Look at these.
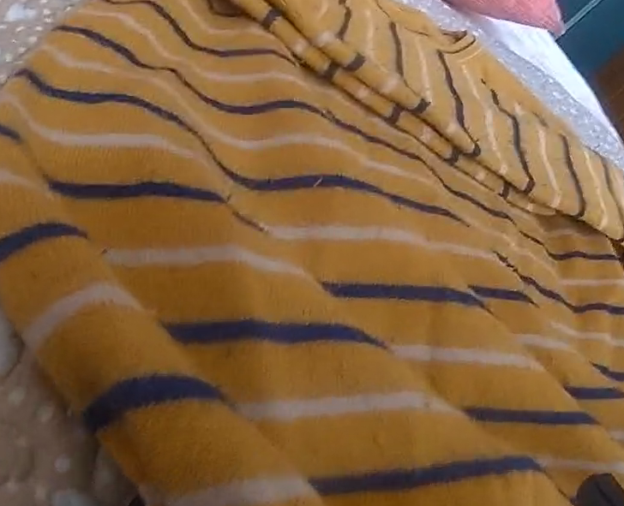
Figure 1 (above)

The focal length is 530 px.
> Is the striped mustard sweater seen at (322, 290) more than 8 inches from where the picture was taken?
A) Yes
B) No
B
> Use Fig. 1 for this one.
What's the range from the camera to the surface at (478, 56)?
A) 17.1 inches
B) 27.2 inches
A
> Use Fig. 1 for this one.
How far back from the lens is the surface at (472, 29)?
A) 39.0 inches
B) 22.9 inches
B
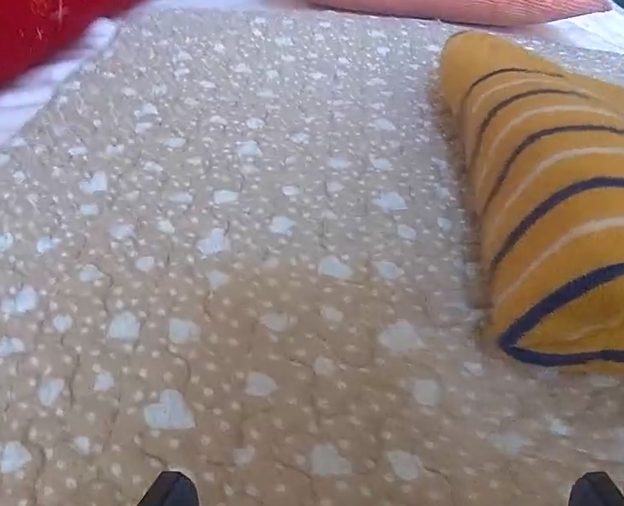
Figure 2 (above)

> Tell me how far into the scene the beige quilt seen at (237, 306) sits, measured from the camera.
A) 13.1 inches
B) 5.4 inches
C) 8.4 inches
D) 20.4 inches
C
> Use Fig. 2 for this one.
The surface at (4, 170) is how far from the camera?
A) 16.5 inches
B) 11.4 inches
B
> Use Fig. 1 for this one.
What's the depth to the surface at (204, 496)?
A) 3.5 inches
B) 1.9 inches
A
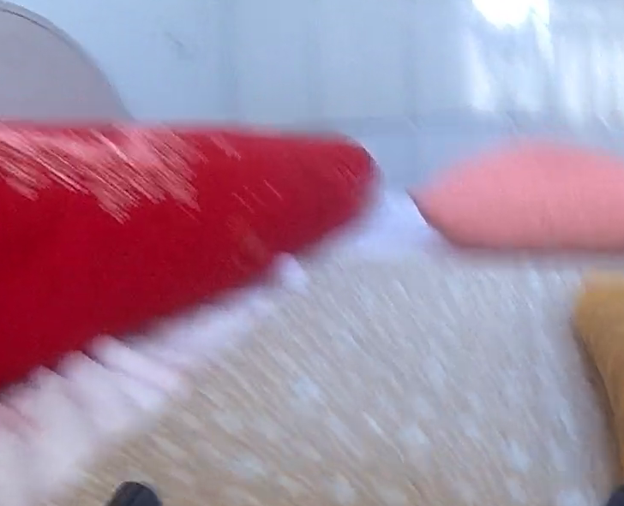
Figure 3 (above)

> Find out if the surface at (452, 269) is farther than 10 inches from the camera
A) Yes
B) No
A
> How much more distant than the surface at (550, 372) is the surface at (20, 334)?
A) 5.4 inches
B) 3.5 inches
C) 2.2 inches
C
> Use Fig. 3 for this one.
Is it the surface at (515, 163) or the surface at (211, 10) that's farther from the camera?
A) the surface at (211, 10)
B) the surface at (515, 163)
A
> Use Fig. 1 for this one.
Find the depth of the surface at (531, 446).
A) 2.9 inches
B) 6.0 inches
B
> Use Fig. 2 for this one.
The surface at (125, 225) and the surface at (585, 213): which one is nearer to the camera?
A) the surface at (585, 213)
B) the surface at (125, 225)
A
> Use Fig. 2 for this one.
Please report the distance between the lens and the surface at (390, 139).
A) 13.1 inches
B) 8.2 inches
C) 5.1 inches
A
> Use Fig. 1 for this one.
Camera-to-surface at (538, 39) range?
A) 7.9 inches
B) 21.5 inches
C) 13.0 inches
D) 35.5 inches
D
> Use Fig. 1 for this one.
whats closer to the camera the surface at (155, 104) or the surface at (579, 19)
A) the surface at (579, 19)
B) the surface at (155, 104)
B
